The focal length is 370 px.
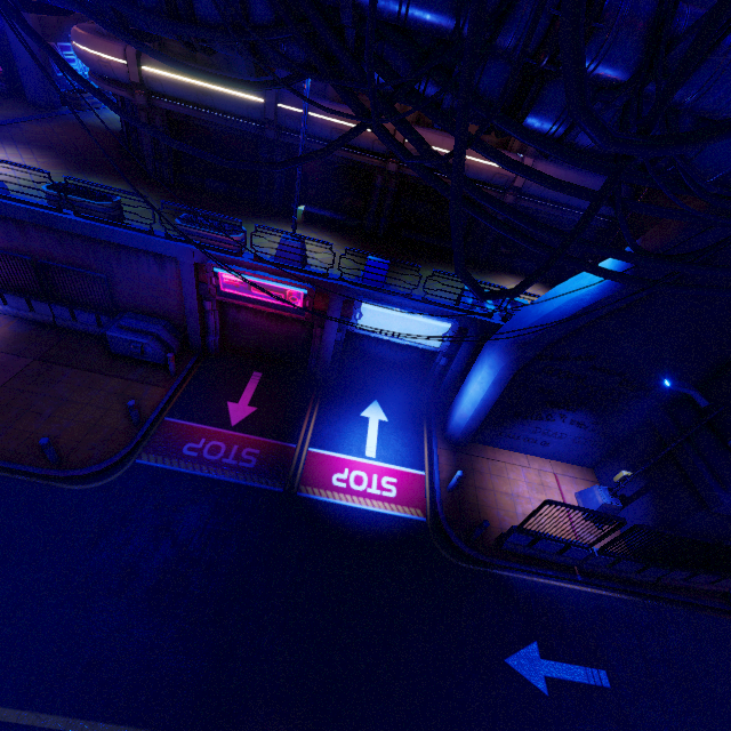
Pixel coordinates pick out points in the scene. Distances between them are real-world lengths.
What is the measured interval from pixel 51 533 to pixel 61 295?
8933 mm

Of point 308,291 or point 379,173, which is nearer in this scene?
point 308,291

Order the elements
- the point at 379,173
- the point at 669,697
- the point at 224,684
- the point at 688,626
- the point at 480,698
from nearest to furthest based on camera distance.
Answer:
1. the point at 224,684
2. the point at 480,698
3. the point at 669,697
4. the point at 688,626
5. the point at 379,173

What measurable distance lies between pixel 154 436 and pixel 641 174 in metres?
14.1

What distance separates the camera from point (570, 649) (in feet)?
33.4

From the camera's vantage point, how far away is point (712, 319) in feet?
34.2

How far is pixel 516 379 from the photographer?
41.1 feet

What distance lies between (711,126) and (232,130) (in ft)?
58.4

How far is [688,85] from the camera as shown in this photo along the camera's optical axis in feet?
14.2

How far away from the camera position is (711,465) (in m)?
10.7

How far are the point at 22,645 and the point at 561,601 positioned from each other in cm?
1379

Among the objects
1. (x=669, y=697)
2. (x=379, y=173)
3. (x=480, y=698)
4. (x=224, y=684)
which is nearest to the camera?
(x=224, y=684)

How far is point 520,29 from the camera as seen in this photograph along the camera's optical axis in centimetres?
414

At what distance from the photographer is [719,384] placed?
11414 millimetres

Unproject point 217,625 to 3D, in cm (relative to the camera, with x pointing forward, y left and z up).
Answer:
(888, 359, -632)

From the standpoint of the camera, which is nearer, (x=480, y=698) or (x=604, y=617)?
(x=480, y=698)

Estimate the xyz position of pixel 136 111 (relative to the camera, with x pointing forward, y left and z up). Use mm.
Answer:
(16078, 10074, 11179)

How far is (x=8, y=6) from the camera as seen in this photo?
493 centimetres

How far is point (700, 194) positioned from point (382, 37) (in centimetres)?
527

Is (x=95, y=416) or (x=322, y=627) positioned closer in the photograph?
(x=322, y=627)

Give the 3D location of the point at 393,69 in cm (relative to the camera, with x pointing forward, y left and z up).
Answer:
(530, -41, 430)

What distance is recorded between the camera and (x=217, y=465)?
11938 mm

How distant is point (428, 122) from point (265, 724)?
19.2m
